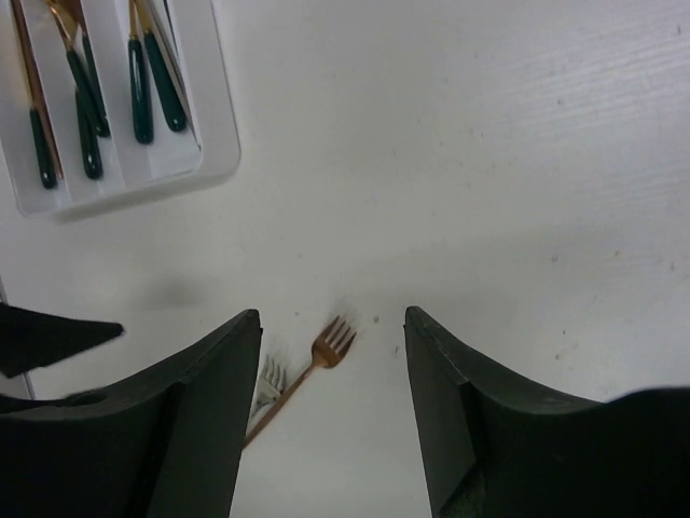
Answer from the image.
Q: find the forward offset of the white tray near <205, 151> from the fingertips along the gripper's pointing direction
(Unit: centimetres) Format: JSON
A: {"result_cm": 18.0}
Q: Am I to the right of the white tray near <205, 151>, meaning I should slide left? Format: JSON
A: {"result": true}
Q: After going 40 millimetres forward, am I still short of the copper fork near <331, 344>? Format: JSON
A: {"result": true}
